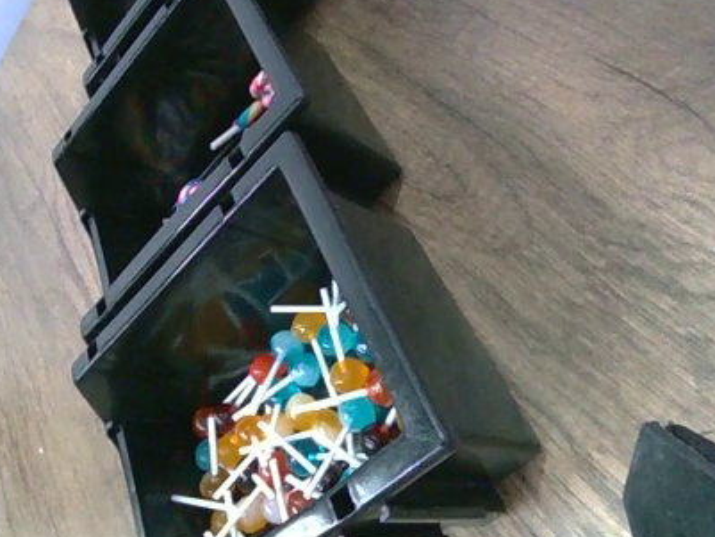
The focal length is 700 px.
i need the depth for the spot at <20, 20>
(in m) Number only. 0.660
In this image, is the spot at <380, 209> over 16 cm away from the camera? Yep
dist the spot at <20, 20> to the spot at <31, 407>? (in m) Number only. 0.419
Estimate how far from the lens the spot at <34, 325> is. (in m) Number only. 0.479
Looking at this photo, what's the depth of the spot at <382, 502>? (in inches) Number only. 7.0
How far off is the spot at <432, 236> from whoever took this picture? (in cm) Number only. 28.3
